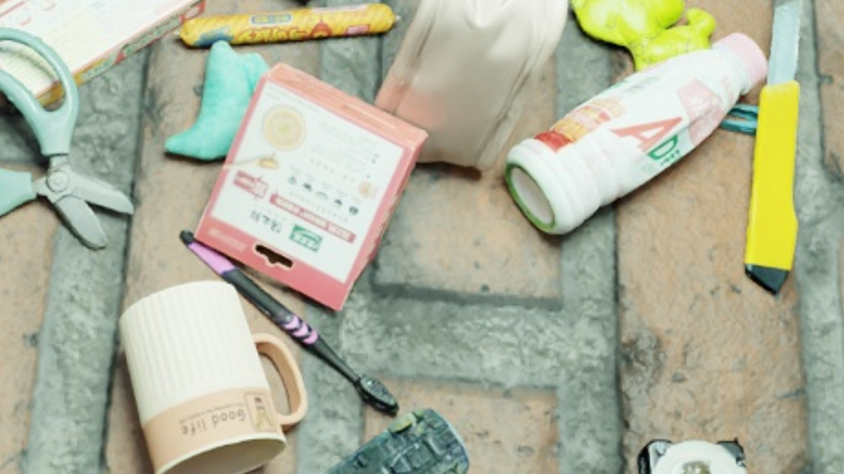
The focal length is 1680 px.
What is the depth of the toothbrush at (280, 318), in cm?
110.9
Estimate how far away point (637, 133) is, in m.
1.125
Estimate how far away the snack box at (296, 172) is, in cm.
111.9
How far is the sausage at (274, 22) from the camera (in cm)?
121.0
